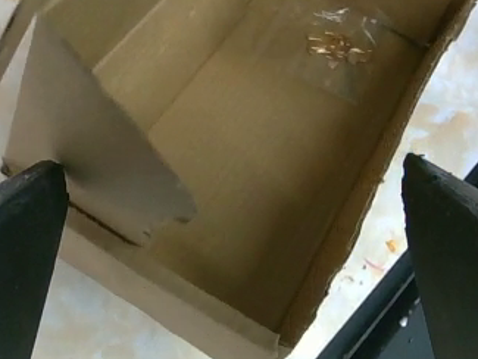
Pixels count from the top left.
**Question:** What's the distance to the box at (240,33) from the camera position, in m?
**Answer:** 0.29 m.

